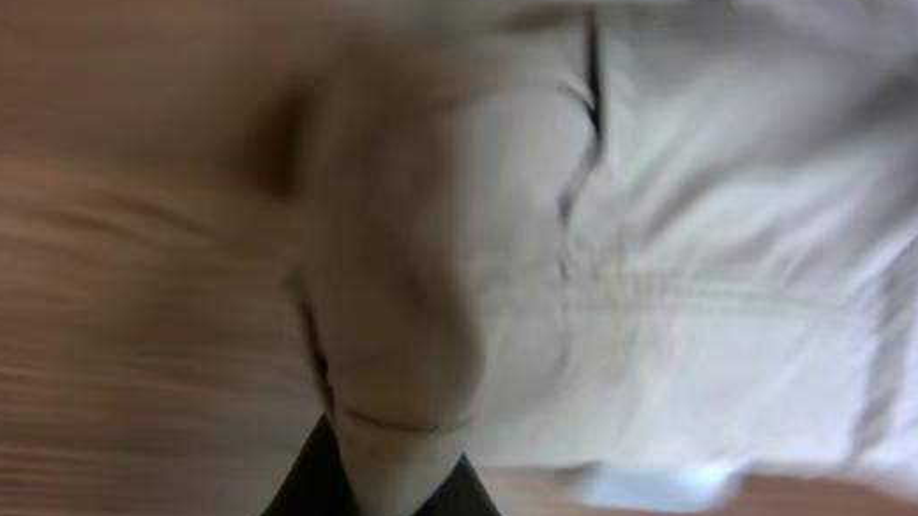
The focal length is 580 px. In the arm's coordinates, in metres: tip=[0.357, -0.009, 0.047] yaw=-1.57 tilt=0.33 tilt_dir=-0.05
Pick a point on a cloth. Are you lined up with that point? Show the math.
Cloth: at (421, 257)
Going straight down, the gripper lands at: (379, 320)
Offset right in the picture ≈ 0.011 m
Offset up in the picture ≈ 0.018 m
Picture right, in the arm's axes = (cos(yaw), sin(yaw)) = (cos(-1.57), sin(-1.57)) = (0.001, -1.000)
Picture up, in the arm's axes = (-sin(yaw), cos(yaw)) = (1.000, 0.001)
Move = offset right × picture right + offset up × picture up = 0.011 × (0.001, -1.000) + 0.018 × (1.000, 0.001) = (0.018, -0.011) m
Target = tip + move = (0.357, -0.009) + (0.018, -0.011) = (0.375, -0.020) m
Distance to move = √(0.018² + (-0.011)²) = 0.021 m
Lined up (within 0.02 m)? 0.021 ≥ 0.02, so no
